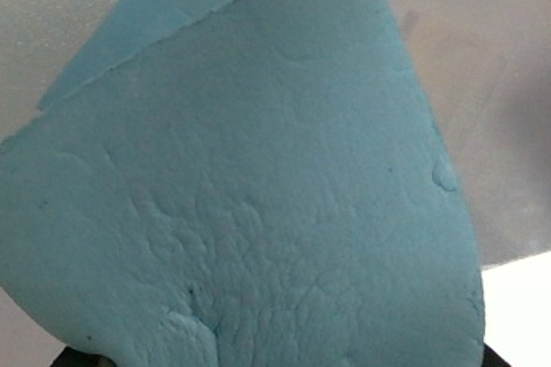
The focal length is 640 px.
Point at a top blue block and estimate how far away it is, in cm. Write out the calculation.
Pixel: (235, 261)
Edge pixels: (91, 351), (447, 159)
Size in pixels = sqrt((447 - 91)^2 + (351 - 159)^2) = 404 px
Actual size: about 4.9 cm
Depth = focal length * actual size / size in pixels = 640 * 4.9 / 404 = 7.8 cm
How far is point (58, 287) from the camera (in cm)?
8.0
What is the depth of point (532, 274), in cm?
21.6
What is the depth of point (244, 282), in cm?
7.9
